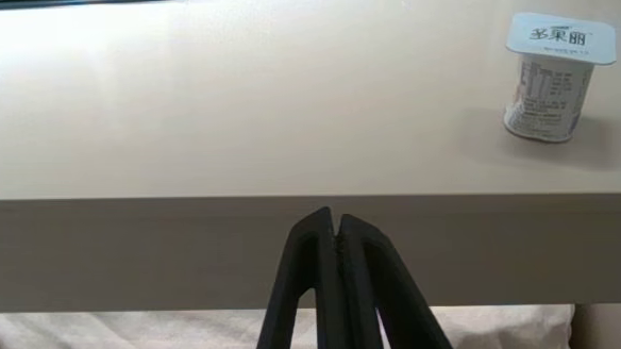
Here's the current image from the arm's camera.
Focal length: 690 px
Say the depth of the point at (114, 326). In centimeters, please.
72.0 cm from the camera.
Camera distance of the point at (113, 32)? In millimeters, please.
Approximately 584 mm.
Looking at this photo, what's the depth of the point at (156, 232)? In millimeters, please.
414 mm.
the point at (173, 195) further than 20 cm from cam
Yep.
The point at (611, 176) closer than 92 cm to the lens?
Yep.
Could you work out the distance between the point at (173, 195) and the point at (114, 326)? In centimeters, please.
They're about 37.4 cm apart.
